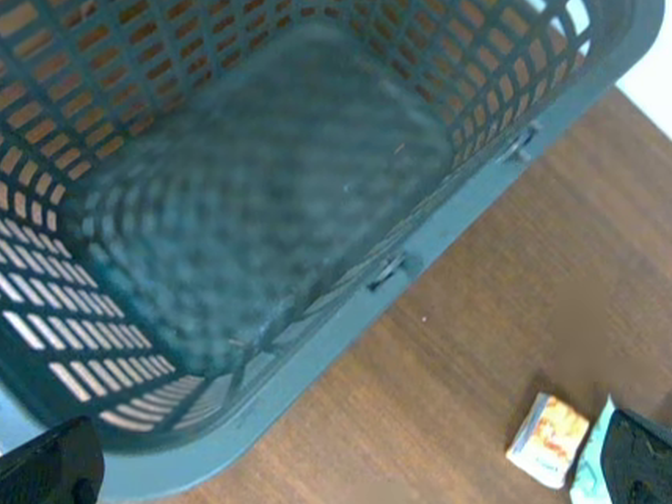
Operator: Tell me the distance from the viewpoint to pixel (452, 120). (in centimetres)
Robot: about 51.6 cm
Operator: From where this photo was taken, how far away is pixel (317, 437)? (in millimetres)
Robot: about 483 mm
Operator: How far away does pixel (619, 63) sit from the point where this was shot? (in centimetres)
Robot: about 28.5 cm
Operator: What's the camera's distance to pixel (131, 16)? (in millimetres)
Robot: about 387 mm
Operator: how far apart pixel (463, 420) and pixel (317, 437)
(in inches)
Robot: about 5.8 in
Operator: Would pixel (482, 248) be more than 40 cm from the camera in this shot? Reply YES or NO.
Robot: YES
